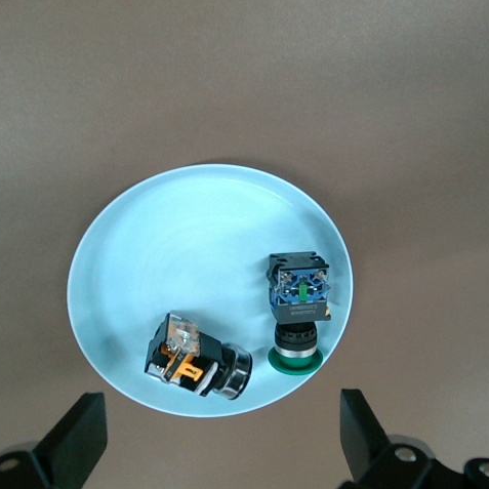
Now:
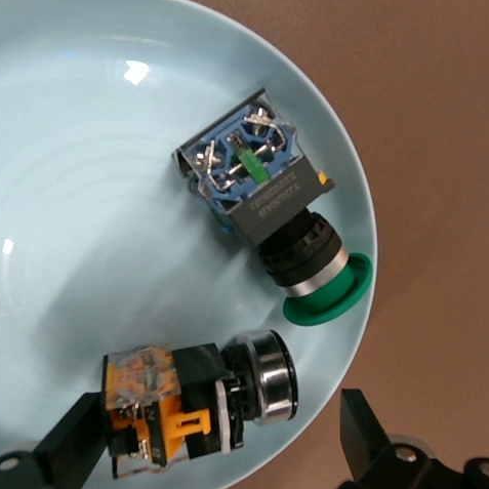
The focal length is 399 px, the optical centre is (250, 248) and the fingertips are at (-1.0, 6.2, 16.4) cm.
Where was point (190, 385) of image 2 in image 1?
[204, 355]
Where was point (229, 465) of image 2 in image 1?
[190, 401]
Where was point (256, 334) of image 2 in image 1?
[242, 351]
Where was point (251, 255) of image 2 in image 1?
[271, 318]
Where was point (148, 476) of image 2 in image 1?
[158, 381]
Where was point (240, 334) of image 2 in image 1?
[233, 345]
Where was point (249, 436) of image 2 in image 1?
[210, 395]
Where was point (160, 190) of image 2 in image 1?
[253, 265]
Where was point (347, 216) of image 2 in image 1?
[326, 332]
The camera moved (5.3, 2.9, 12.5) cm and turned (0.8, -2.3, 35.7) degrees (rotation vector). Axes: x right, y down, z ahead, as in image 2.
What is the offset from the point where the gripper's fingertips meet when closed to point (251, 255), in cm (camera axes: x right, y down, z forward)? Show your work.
Match in image 1: (271, 318)
Lens distortion: small
Without the rotation = (271, 318) rotated by (-0.8, 2.3, -35.7) degrees = (325, 293)
Disparity in x = 325 - 251 = 74 px
Pixels from centre = 325 - 250 = 75 px
Depth = (focal length * move right - pixels from centre * move ahead) / disparity = (399 * 5.3 - 75 * 12.5) / 74 = (2114.7 - 937.5) / 74 = 1177.2 / 74 = 15.9 cm
Right of the camera = (x - centre x) * depth / focal length = (251 - 250) * 15.9 / 399 = 0.0 cm
Down from the camera = (y - centre y) * depth / focal length = (255 - 248) * 15.9 / 399 = 0.3 cm
Offset = (right, down, depth) - fingertips = (0.0, 0.3, 15.9) - (-1.0, 6.2, 16.4) = (1.0, -5.9, -0.5) cm
Is that point where the fingertips would close? no
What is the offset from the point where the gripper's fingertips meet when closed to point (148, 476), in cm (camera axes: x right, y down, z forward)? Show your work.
Match in image 1: (158, 381)
Lens distortion: small
Without the rotation = (158, 381) rotated by (-0.8, 2.3, -35.7) degrees = (270, 410)
Disparity in x = 270 - 148 = 122 px
Pixels from centre = 270 - 250 = 20 px
Depth = (focal length * move right - pixels from centre * move ahead) / disparity = (399 * 5.3 - 20 * 12.5) / 122 = (2114.7 - 250) / 122 = 1864.7 / 122 = 15.3 cm
Right of the camera = (x - centre x) * depth / focal length = (148 - 250) * 15.3 / 399 = -3.9 cm
Down from the camera = (y - centre y) * depth / focal length = (476 - 248) * 15.3 / 399 = 8.7 cm
Offset = (right, down, depth) - fingertips = (-3.9, 8.7, 15.3) - (-1.0, 6.2, 16.4) = (-2.9, 2.5, -1.1) cm
Is that point where the fingertips would close? no
